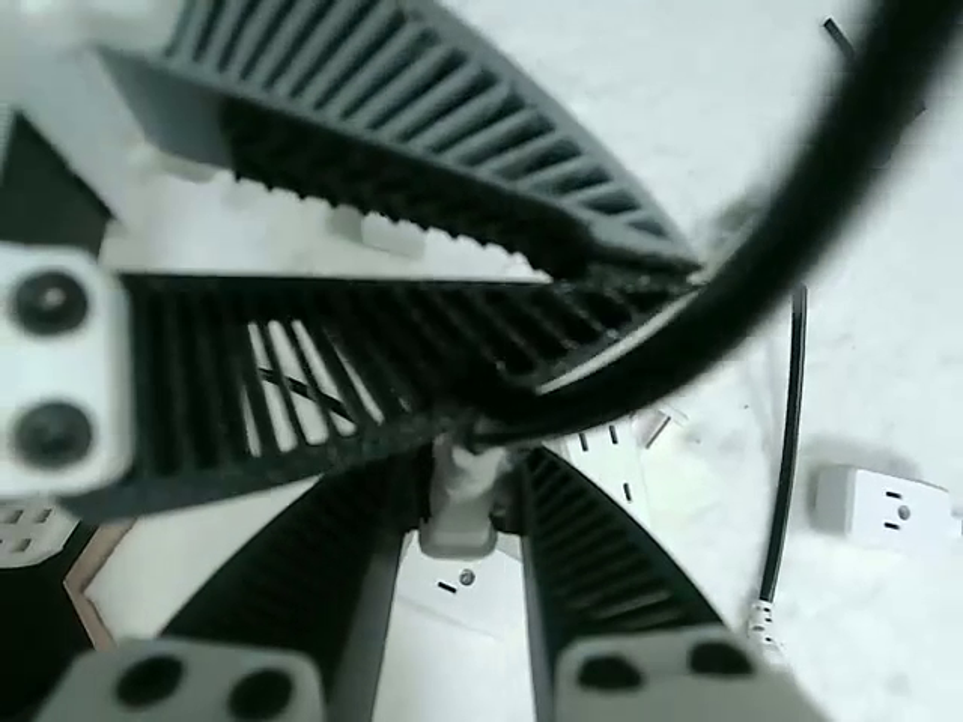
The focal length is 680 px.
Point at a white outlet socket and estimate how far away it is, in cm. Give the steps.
Pixel: (887, 509)
Edge pixels: (877, 546), (892, 476)
Size in pixels = √((892 - 877)² + (546 - 476)²) = 72 px
Real size ≈ 2.8 cm
Distance from the camera = focal length · real size / size in pixels = 680 · 2.8 / 72 = 26.4 cm
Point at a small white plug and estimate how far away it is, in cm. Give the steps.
Pixel: (458, 512)
Edge pixels: (428, 493), (493, 509)
Size in pixels = √((493 - 428)² + (509 - 493)²) = 67 px
Real size ≈ 1.2 cm
Distance from the camera = focal length · real size / size in pixels = 680 · 1.2 / 67 = 12.2 cm
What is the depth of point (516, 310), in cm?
7.5
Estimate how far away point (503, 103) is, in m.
0.070
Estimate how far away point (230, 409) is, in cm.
6.4
